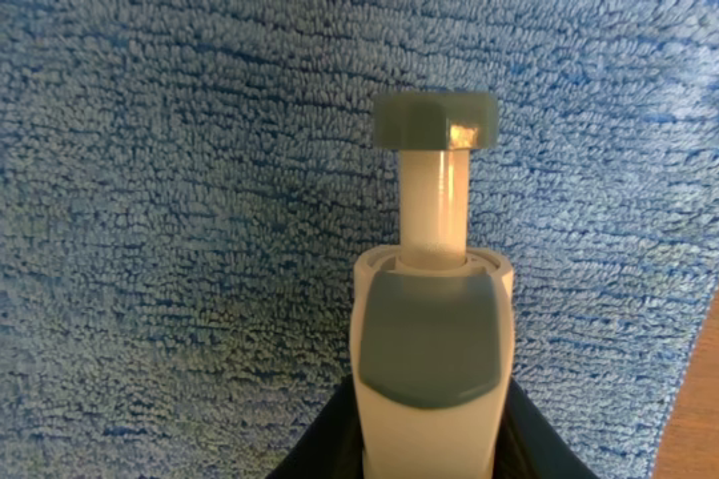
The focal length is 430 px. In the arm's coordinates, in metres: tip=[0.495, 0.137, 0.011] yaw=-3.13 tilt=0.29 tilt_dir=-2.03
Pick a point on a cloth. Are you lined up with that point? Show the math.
Cloth: at (173, 240)
Spot straight below the gripper: (412, 364)
Offset right in the picture: about -0.057 m
Offset up in the picture: about 0.034 m
Picture right, in the arm's axes = (cos(yaw), sin(yaw)) = (cos(-3.13), sin(-3.13)) = (-1.000, -0.012)
Picture up, in the arm's axes = (-sin(yaw), cos(yaw)) = (0.012, -1.000)
Move = offset right * picture right + offset up * picture up = -0.057 * (-1.000, -0.012) + 0.034 * (0.012, -1.000) = (0.057, -0.033) m
New position = tip + move = (0.495, 0.137) + (0.057, -0.033) = (0.552, 0.104) m
Distance to move = sqrt(0.057^2 + (-0.033)^2) = 0.066 m
Lined up (within 0.02 m)? 0.066 >= 0.02, so no
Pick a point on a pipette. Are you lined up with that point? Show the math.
Pipette: at (432, 359)
Spot straight below the gripper: (412, 364)
Offset right in the picture: about 0.000 m
Offset up in the picture: about 0.023 m
Picture right, in the arm's axes = (cos(yaw), sin(yaw)) = (cos(-3.13), sin(-3.13)) = (-1.000, -0.012)
Picture up, in the arm's axes = (-sin(yaw), cos(yaw)) = (0.012, -1.000)
Move = offset right * picture right + offset up * picture up = 0.000 * (-1.000, -0.012) + 0.023 * (0.012, -1.000) = (0.000, -0.023) m
New position = tip + move = (0.495, 0.137) + (0.000, -0.023) = (0.495, 0.114) m
Distance to move = sqrt(0.000^2 + (-0.023)^2) = 0.023 m
Lined up (within 0.02 m)? 0.023 >= 0.02, so no
